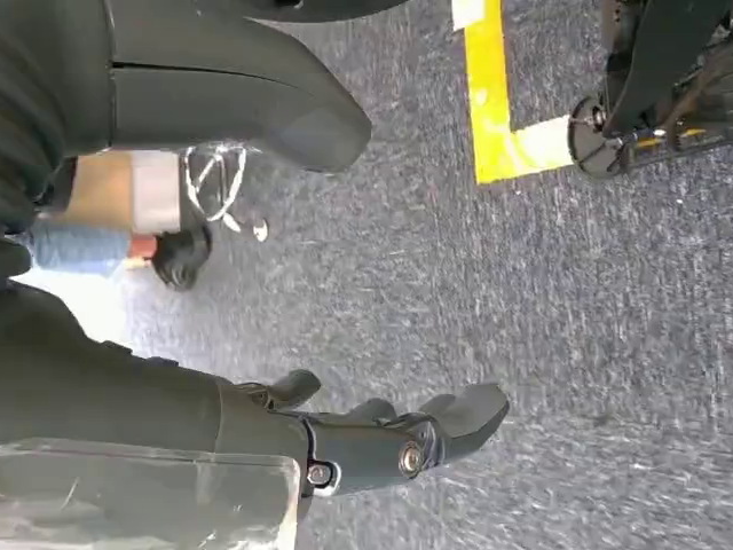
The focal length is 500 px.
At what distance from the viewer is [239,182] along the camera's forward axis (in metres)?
1.174

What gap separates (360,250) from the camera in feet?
2.916

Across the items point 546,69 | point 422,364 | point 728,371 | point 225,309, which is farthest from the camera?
point 225,309

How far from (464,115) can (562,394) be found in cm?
40.9

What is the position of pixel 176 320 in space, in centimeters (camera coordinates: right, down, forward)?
(-56.6, 13.6, 148.4)

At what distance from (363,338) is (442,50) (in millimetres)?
489

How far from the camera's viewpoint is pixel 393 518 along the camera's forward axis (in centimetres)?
84.5

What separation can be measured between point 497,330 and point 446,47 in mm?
426

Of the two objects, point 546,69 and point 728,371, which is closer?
point 728,371

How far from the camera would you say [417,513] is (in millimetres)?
805

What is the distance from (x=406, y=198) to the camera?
80.5cm

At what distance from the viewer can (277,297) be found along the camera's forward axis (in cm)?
108.7

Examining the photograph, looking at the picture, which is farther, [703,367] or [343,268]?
[343,268]

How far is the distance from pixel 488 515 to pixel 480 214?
1.415 feet

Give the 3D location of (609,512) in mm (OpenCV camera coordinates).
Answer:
(291, 284, 582)

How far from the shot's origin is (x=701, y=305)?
508 millimetres

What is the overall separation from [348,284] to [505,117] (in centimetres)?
40.2

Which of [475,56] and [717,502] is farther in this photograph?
[475,56]

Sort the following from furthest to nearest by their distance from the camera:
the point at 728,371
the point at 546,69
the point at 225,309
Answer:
1. the point at 225,309
2. the point at 546,69
3. the point at 728,371

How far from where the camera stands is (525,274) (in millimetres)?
655

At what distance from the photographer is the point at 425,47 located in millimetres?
769

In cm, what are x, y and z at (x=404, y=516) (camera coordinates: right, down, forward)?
(6.5, 40.5, 82.4)

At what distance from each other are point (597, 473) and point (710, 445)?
0.133 m
